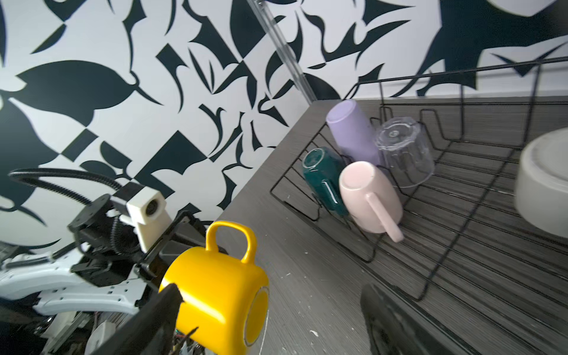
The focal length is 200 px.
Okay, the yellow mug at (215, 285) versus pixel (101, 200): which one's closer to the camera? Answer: Going with the yellow mug at (215, 285).
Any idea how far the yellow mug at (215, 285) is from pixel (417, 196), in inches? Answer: approx 14.1 inches
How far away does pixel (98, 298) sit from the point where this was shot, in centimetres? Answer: It's 41.1 centimetres away.
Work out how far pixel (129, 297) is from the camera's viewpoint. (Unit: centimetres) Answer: The camera is 42.2 centimetres from pixel (129, 297).
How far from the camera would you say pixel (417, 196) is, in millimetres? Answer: Maybe 352 millimetres.
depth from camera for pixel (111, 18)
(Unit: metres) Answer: Roughly 0.531 metres.
